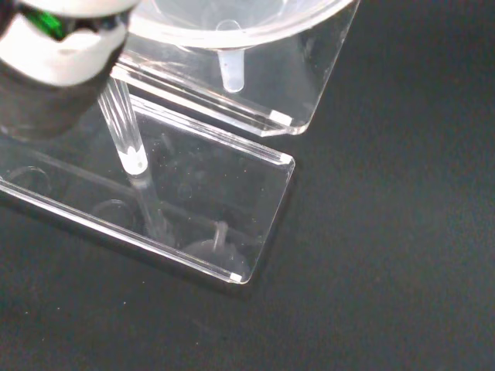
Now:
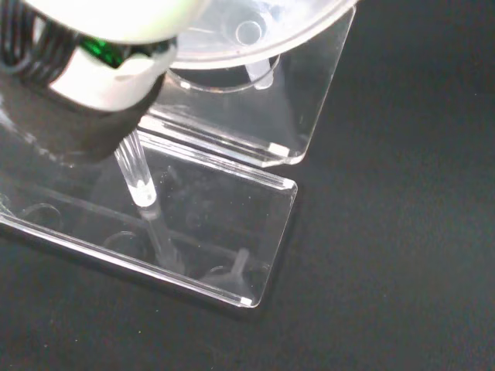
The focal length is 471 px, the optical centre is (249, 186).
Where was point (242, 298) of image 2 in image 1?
[232, 274]
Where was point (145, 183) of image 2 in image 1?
[136, 150]
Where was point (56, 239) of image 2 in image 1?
[43, 204]
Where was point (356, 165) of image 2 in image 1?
[357, 143]
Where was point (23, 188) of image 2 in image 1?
[9, 148]
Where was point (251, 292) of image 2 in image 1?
[242, 268]
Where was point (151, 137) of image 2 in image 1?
[145, 103]
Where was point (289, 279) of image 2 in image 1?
[281, 257]
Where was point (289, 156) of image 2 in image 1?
[291, 125]
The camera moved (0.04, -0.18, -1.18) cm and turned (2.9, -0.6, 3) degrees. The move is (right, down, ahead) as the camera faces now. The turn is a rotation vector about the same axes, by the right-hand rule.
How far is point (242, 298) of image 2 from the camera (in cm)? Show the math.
Match in image 1: (232, 274)
Lens distortion: small
With the camera's turn undone = (232, 274) rotated by (-2.9, 0.6, -3) degrees = (242, 300)
Disparity in y = 300 - 298 = 2 px, too small to triangulate
Estimated depth ~ 30.6 cm
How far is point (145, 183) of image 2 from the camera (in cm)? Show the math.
Match in image 1: (136, 150)
Lens distortion: small
With the camera's turn undone = (136, 150) rotated by (-2.9, 0.6, -3) degrees = (140, 180)
Disparity in x = 140 - 145 = -5 px, too small to triangulate
Estimated depth ~ 30.9 cm
